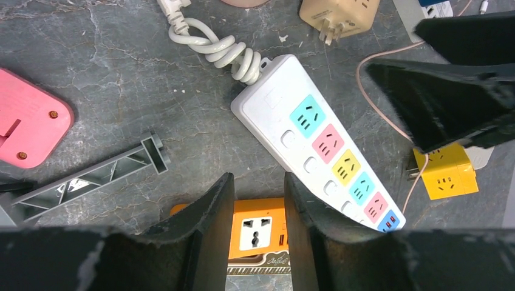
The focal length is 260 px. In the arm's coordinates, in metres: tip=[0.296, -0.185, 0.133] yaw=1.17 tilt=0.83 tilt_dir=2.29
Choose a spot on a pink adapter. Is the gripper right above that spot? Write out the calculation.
Pink adapter: pixel (36, 115)
Where the gripper would land: (205, 148)
Offset right in the image ~ -0.124 m
Offset up in the image ~ 0.036 m
Image right, in the arm's axes = (cos(yaw), sin(yaw)) = (cos(1.17), sin(1.17)) = (0.390, 0.921)
Image up, in the arm's axes = (-sin(yaw), cos(yaw)) = (-0.921, 0.390)
Move = offset right * image right + offset up * image up = -0.124 * (0.390, 0.921) + 0.036 * (-0.921, 0.390) = (-0.082, -0.100) m
Goal = tip + move = (0.296, -0.185) + (-0.082, -0.100) = (0.214, -0.285) m
Distance to move = sqrt((-0.082)**2 + (-0.100)**2) = 0.129 m
Lined up (within 0.02 m)? 0.129 >= 0.02, so no
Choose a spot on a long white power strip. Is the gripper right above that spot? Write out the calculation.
Long white power strip: pixel (281, 108)
Where the gripper would land: (205, 148)
Offset right in the image ~ 0.069 m
Offset up in the image ~ 0.038 m
Image right, in the arm's axes = (cos(yaw), sin(yaw)) = (cos(1.17), sin(1.17)) = (0.390, 0.921)
Image up, in the arm's axes = (-sin(yaw), cos(yaw)) = (-0.921, 0.390)
Move = offset right * image right + offset up * image up = 0.069 * (0.390, 0.921) + 0.038 * (-0.921, 0.390) = (-0.008, 0.078) m
Goal = tip + move = (0.296, -0.185) + (-0.008, 0.078) = (0.288, -0.107) m
Distance to move = sqrt((-0.008)**2 + 0.078**2) = 0.078 m
Lined up (within 0.02 m)? 0.078 >= 0.02, so no
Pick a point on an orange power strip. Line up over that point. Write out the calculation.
Orange power strip: pixel (258, 234)
Where the gripper would land: (205, 148)
Offset right in the image ~ 0.044 m
Offset up in the image ~ -0.089 m
Image right, in the arm's axes = (cos(yaw), sin(yaw)) = (cos(1.17), sin(1.17)) = (0.390, 0.921)
Image up, in the arm's axes = (-sin(yaw), cos(yaw)) = (-0.921, 0.390)
Move = offset right * image right + offset up * image up = 0.044 * (0.390, 0.921) + (-0.089) * (-0.921, 0.390) = (0.099, 0.006) m
Goal = tip + move = (0.296, -0.185) + (0.099, 0.006) = (0.395, -0.179) m
Distance to move = sqrt(0.099**2 + 0.006**2) = 0.099 m
Lined up already (within 0.02 m)? 0.099 >= 0.02, so no
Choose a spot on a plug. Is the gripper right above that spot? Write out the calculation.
Plug: pixel (340, 17)
Where the gripper would land: (205, 148)
Offset right in the image ~ 0.123 m
Offset up in the image ~ 0.124 m
Image right, in the arm's axes = (cos(yaw), sin(yaw)) = (cos(1.17), sin(1.17)) = (0.390, 0.921)
Image up, in the arm's axes = (-sin(yaw), cos(yaw)) = (-0.921, 0.390)
Move = offset right * image right + offset up * image up = 0.123 * (0.390, 0.921) + 0.124 * (-0.921, 0.390) = (-0.066, 0.162) m
Goal = tip + move = (0.296, -0.185) + (-0.066, 0.162) = (0.230, -0.023) m
Distance to move = sqrt((-0.066)**2 + 0.162**2) = 0.175 m
Lined up (within 0.02 m)? 0.175 >= 0.02, so no
